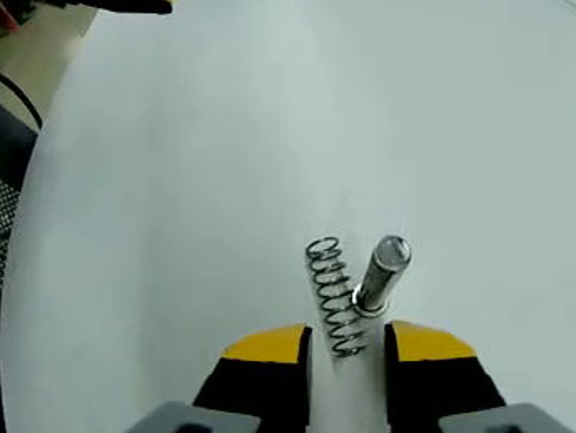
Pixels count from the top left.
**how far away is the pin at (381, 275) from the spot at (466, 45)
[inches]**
9.0 inches.

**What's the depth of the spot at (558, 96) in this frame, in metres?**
0.200 metres.

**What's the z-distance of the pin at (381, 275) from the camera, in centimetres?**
10.3 centimetres.

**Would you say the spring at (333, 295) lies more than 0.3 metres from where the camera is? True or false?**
False.

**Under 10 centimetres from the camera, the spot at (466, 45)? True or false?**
False.

